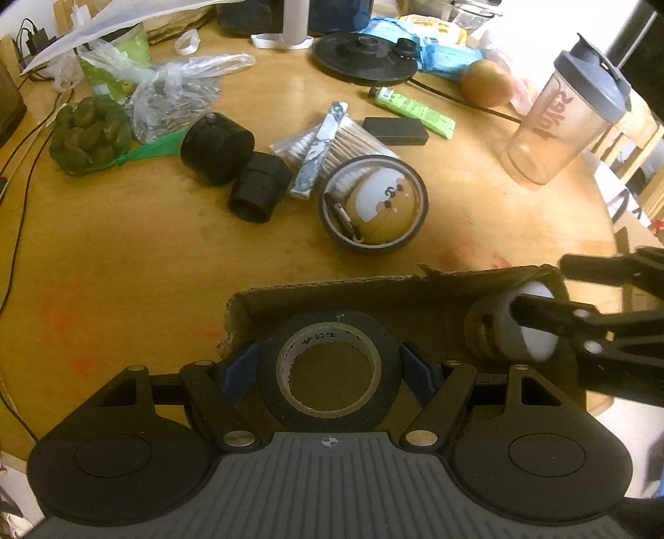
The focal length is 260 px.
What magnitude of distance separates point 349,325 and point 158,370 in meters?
0.11

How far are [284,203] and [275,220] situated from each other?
0.047ft

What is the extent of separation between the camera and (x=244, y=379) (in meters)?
0.10

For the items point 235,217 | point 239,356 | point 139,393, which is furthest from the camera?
point 235,217

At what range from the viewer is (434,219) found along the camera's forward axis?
174 millimetres

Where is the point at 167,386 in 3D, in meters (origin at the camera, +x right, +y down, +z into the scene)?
(-0.060, 0.039, 0.072)

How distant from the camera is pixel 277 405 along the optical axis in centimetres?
10.4

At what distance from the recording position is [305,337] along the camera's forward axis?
115 millimetres

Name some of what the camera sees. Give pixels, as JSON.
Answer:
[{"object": "black tape roll", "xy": [330, 369]}]

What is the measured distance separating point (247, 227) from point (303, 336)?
0.08 m

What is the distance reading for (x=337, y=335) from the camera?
11.7 cm

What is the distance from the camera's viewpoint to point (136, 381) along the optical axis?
6.8 centimetres

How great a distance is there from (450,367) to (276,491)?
7.9 centimetres

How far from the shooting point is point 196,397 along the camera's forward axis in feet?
0.22

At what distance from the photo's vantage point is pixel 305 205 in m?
0.16

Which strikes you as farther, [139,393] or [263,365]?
[263,365]

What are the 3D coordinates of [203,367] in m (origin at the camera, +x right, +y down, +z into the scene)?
(-0.052, 0.036, 0.088)

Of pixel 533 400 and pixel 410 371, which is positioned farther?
pixel 410 371
